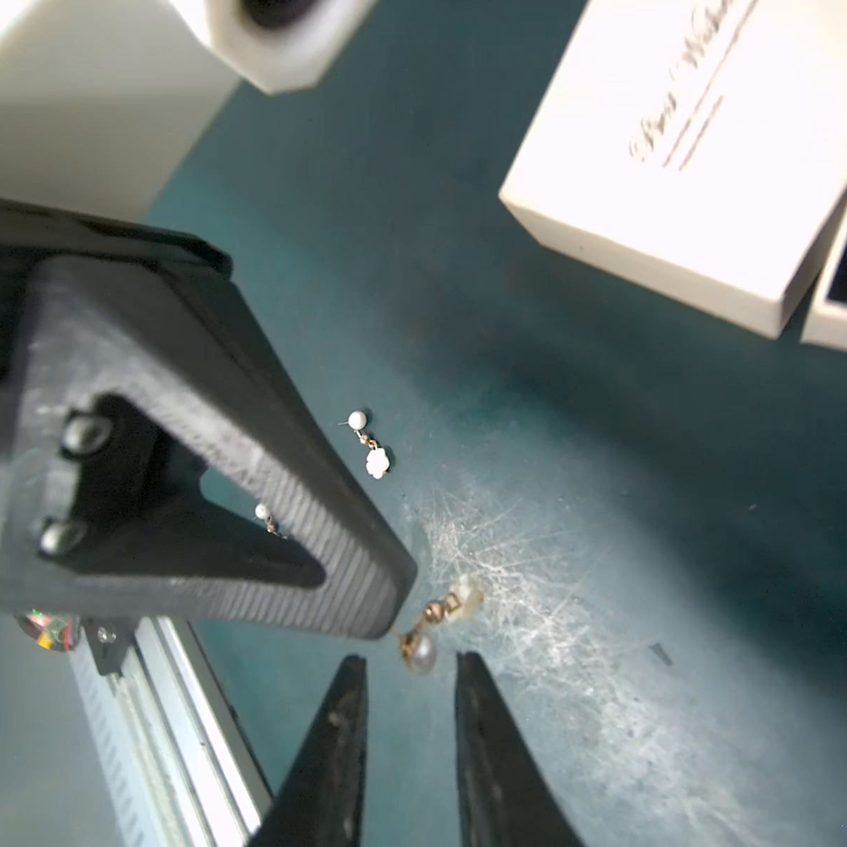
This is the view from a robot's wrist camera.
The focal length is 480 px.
the earring seen at <375, 463> side-to-side offset from the fingertips (centimetres): left: 1.0
remaining stroke from the jaw tips to the earring seen at <375, 463> (centimetres): 11.6
